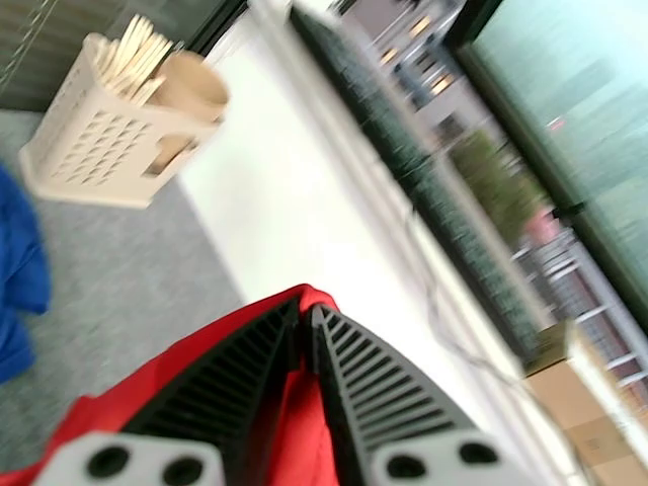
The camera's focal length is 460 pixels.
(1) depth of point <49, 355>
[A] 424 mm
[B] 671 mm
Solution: A
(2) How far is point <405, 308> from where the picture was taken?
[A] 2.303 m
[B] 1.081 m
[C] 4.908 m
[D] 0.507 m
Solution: D
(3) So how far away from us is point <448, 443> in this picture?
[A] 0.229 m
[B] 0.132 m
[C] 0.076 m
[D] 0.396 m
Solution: C
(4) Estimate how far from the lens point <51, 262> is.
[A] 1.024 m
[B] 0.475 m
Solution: B
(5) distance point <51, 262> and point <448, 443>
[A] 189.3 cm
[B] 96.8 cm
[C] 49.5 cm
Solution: C
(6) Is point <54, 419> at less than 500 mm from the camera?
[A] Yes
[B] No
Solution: A
